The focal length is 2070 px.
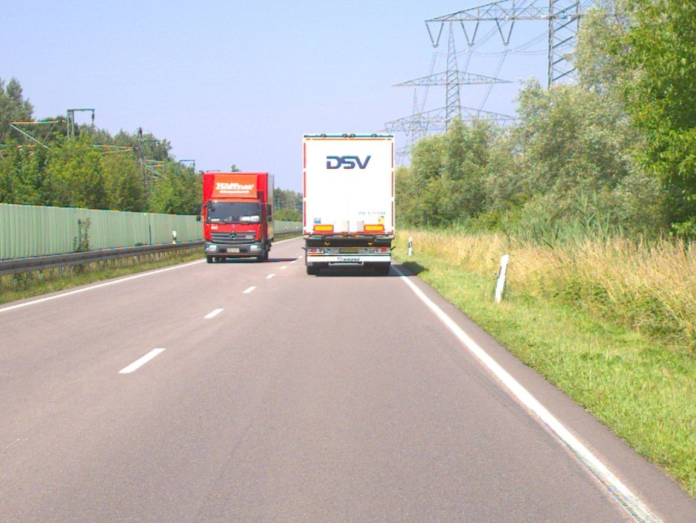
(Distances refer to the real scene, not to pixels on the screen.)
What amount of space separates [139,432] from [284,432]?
3.45 ft

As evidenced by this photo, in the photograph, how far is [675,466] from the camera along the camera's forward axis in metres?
13.0

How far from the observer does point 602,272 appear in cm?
3492

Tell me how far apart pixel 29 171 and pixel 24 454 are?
183 ft

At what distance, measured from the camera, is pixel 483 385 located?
19236 millimetres

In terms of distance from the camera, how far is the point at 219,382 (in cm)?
1984

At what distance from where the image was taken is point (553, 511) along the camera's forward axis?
36.3 feet

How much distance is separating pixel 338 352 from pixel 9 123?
137ft

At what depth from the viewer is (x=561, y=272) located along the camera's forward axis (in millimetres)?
42342

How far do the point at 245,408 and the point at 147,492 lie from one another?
17.4 feet

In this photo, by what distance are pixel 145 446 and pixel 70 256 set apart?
36.2m

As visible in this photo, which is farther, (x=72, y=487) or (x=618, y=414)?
(x=618, y=414)

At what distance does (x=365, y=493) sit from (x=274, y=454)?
2.15m

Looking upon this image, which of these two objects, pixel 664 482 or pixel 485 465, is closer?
pixel 664 482

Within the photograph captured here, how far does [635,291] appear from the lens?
3104cm

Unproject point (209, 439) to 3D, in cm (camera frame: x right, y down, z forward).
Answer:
(-97, 124, 1459)

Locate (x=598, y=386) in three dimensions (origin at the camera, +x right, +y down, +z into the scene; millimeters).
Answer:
(2215, 1091, 18268)

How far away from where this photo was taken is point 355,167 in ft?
186

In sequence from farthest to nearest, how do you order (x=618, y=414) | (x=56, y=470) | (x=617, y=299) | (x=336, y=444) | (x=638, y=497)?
(x=617, y=299) → (x=618, y=414) → (x=336, y=444) → (x=56, y=470) → (x=638, y=497)

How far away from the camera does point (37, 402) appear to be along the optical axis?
17544 millimetres

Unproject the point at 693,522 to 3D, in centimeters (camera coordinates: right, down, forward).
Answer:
(177, 133, 1058)

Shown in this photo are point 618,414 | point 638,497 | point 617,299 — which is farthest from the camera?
point 617,299

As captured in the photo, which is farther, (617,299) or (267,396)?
(617,299)
